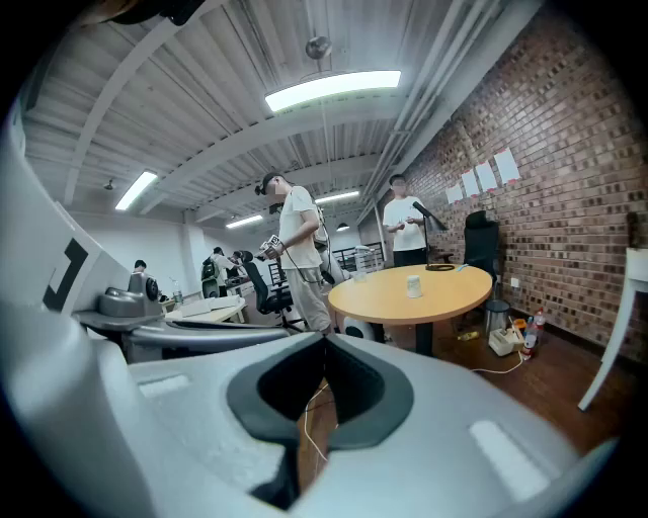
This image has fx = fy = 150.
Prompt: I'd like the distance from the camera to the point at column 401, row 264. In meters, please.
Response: 1.790 m

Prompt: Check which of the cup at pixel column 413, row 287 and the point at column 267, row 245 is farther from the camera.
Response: The point at column 267, row 245

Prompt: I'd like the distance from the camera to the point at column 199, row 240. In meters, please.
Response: 3.718 m

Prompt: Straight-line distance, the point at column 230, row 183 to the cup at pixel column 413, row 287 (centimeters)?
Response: 399.5 cm

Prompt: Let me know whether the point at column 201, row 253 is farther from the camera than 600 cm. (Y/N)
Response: N

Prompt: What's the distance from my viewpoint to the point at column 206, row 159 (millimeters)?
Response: 1776 mm

